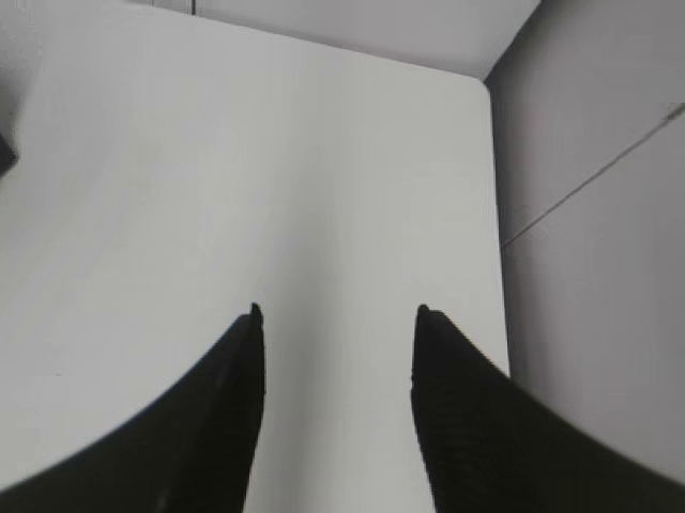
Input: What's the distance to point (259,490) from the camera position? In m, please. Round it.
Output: 0.46 m or so.
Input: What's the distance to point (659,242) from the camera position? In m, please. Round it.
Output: 0.49 m or so.
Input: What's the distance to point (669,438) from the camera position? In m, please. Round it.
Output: 0.47 m or so.
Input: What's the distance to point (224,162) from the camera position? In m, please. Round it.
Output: 0.58 m or so.
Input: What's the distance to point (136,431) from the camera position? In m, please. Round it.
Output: 0.07 m or so.
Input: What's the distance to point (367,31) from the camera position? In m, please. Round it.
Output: 0.67 m or so.
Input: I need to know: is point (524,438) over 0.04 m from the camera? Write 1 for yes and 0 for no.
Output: 1
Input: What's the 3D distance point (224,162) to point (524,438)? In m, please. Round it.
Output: Close to 0.54 m.
